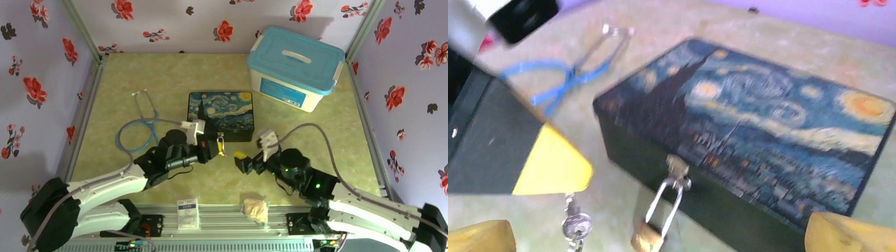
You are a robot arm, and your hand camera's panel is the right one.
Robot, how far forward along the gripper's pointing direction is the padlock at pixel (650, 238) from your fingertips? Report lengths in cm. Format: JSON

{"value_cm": 13.2}

